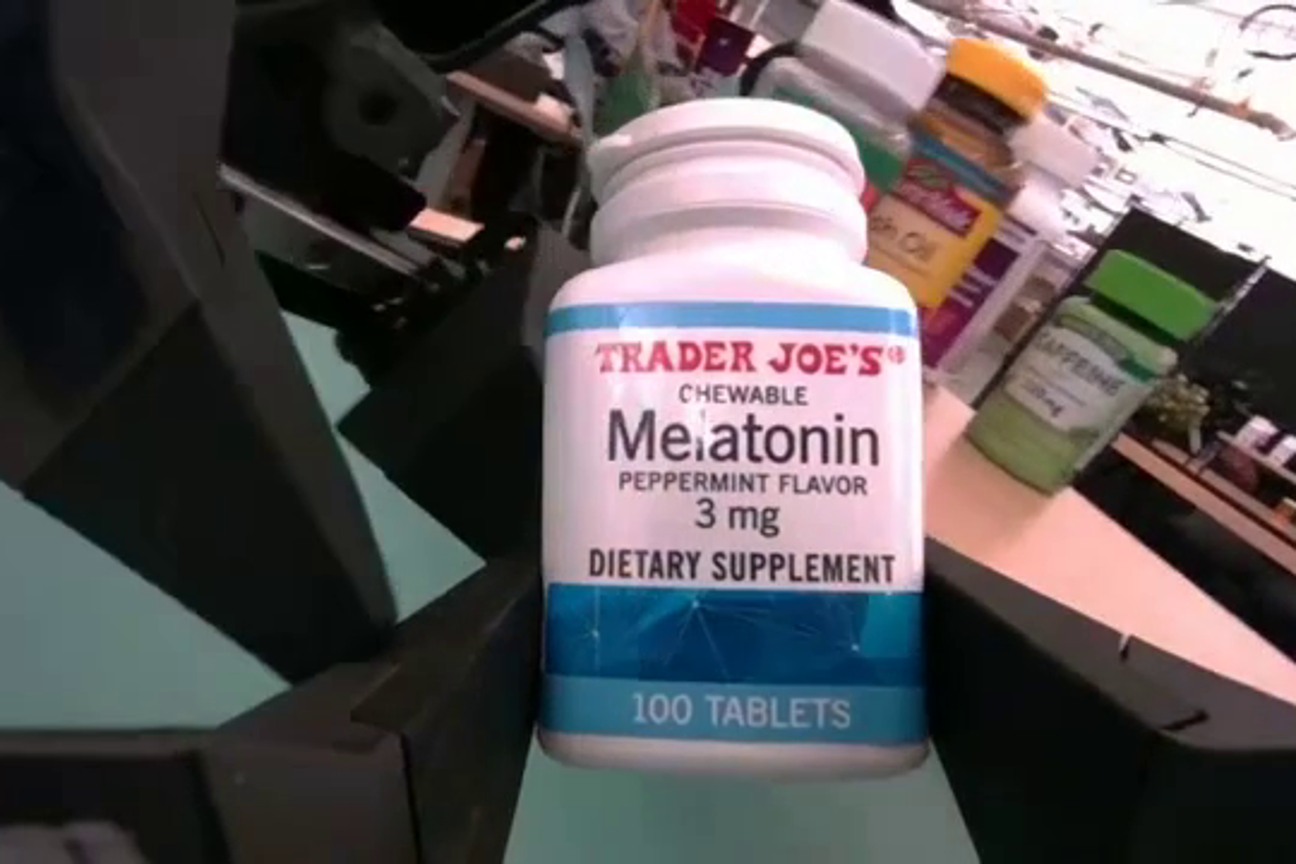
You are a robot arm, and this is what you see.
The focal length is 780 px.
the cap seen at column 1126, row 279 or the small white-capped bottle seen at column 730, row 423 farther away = the cap
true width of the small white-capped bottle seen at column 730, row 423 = 4.5 cm
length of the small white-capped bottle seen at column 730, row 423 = 8.2 cm
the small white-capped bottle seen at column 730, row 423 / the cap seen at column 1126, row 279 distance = 28.4 cm
